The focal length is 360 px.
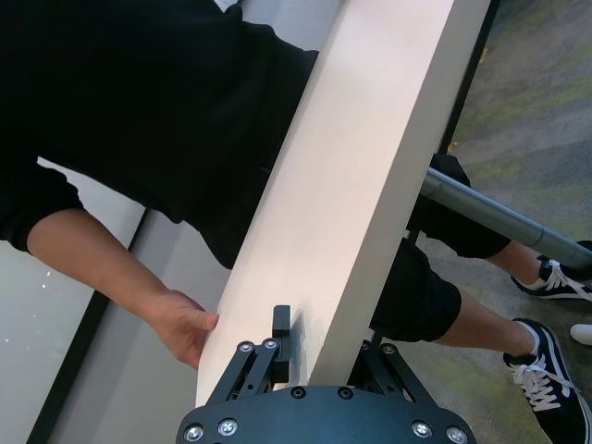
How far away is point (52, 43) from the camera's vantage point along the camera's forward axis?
0.402 metres

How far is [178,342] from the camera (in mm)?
451

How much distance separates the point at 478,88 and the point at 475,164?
38.8cm

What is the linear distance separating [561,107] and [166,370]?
1.488 metres

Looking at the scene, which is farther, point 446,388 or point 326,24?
point 326,24

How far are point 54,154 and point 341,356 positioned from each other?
504mm

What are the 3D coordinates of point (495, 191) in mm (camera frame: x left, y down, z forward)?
(-665, -114, 1179)

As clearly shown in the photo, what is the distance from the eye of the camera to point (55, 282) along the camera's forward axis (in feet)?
3.666

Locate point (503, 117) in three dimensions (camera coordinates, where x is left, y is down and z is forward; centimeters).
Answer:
(-75.1, -38.2, 127.5)

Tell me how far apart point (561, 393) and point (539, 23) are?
1.261 m

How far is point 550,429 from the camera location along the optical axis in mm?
722

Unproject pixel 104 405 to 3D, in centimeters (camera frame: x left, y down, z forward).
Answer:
(60.2, 58.0, 116.0)

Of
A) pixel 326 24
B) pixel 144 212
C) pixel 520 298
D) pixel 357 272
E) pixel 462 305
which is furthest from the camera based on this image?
pixel 326 24

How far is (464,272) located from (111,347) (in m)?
1.167

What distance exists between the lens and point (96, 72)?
0.430 m

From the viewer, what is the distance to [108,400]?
3.817 feet

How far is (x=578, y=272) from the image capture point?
1.355 feet

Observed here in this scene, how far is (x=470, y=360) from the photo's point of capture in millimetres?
1015

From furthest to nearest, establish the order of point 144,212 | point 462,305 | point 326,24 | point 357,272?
point 326,24 > point 144,212 > point 462,305 > point 357,272

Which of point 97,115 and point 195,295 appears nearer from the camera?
point 97,115

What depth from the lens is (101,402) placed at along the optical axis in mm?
1157

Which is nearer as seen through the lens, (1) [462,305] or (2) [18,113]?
(2) [18,113]

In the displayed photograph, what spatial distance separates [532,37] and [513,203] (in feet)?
2.243
